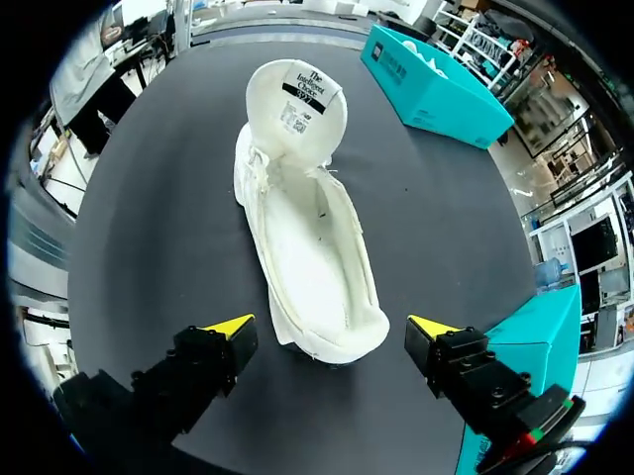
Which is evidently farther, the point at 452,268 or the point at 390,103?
the point at 390,103

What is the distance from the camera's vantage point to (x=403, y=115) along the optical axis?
1.135 ft

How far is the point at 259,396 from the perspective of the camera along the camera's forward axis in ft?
0.549

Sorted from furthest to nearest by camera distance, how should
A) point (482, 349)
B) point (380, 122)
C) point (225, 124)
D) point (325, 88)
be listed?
point (380, 122)
point (225, 124)
point (325, 88)
point (482, 349)

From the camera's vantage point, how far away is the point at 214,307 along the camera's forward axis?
0.615 ft

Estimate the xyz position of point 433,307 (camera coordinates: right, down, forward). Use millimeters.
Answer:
(133, 84, 242)

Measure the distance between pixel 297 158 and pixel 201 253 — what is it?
0.149 metres

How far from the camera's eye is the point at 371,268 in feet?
0.790

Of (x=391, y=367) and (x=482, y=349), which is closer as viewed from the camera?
(x=482, y=349)

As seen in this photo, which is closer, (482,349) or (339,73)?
(482,349)

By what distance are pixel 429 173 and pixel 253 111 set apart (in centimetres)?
30.4

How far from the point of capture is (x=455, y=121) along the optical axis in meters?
0.334

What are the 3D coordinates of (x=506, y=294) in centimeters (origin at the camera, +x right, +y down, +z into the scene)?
(33.2, 9.7, 28.5)

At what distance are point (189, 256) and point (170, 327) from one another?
8.6 cm

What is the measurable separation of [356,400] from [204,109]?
0.505m

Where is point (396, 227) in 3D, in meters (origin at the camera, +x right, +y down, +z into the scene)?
(0.085, -0.022, 0.267)

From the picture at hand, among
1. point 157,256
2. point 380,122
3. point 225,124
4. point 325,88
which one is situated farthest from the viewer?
point 380,122

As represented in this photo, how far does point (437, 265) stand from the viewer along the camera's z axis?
263 millimetres

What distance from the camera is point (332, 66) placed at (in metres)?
0.396

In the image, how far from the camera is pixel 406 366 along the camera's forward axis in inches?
8.31

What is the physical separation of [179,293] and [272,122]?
0.651 ft

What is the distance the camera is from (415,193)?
0.970 ft

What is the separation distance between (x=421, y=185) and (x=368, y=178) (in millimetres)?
95
